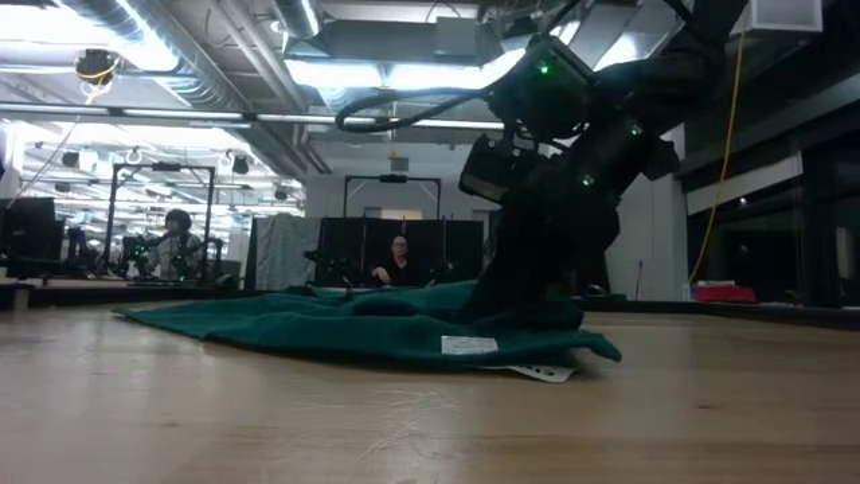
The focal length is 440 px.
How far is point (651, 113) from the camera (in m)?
0.349
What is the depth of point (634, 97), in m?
0.355
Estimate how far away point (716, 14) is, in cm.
35.6
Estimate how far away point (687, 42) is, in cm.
34.0
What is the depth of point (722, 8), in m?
0.357
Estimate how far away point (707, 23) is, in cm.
35.5
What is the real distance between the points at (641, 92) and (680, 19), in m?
0.099
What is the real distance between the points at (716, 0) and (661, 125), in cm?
11.0
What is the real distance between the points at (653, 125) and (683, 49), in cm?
5.9
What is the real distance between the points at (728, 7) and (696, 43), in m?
0.055
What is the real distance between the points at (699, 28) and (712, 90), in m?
0.059
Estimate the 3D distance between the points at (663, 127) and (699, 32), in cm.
7.6
